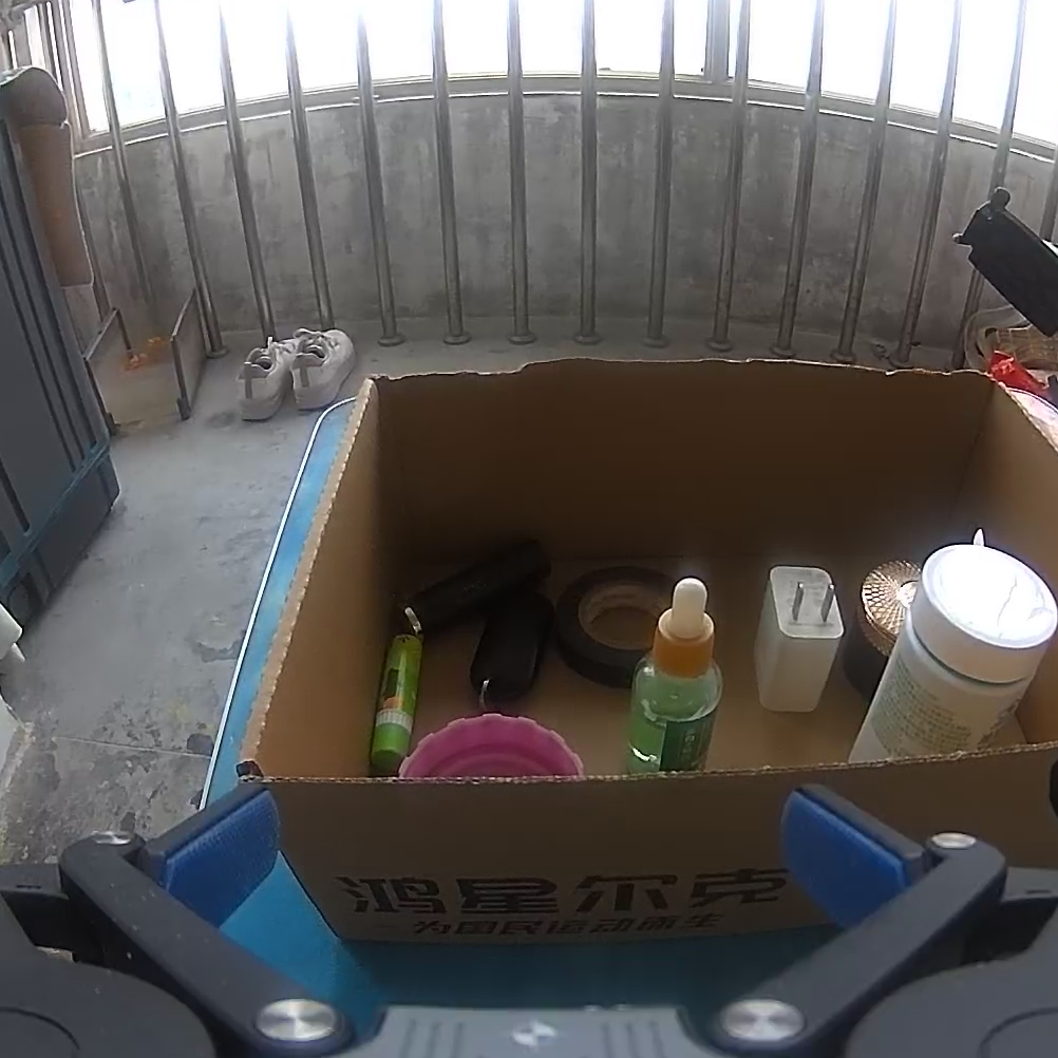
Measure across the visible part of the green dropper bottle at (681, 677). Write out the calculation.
Real span ≈ 3.2 cm
Endpoints: (636, 672), (721, 682)
Span in the image = √((721 − 636)² + (682 − 672)²) = 86 px
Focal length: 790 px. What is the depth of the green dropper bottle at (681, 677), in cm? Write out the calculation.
Distance = focal length × real span / span in the image = 790 × 3.2 / 86 = 29.4 cm
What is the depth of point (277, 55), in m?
1.425
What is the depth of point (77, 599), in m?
1.166
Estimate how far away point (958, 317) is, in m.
1.550
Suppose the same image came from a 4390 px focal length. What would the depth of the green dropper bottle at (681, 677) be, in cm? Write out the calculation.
Distance = focal length × real span / span in the image = 4390 × 3.2 / 86 = 163.3 cm
